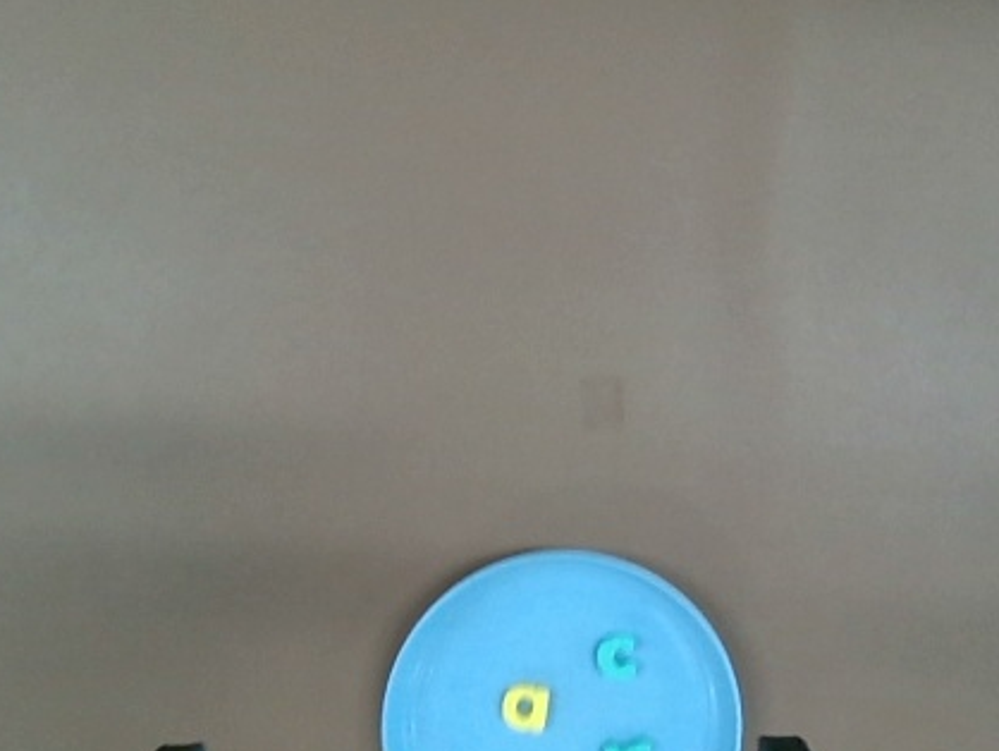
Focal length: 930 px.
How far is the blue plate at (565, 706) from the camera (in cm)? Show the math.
Physical size ≈ 19.9 cm
Opposite edges: (383, 728), (739, 728)
Size in the image = 739 - 383 = 356 px
Distance from the camera = focal length * physical size / size in the image = 930 * 19.9 / 356 = 52.0 cm
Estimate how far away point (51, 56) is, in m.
0.513
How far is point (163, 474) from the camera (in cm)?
52.4
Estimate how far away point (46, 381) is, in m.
0.521
